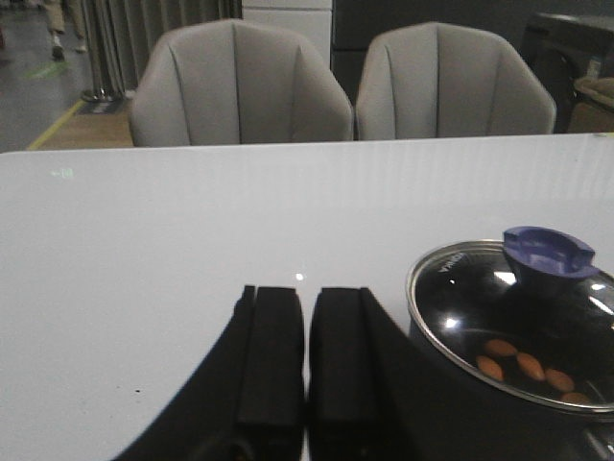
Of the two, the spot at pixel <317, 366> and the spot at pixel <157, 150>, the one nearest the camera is the spot at pixel <317, 366>.
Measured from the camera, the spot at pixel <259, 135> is forty-four inches away.
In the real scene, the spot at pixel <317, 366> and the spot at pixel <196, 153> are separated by thirty inches, point to point.
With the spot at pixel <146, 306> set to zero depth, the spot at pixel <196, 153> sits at fourteen inches.
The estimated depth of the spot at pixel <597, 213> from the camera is twenty-six inches.
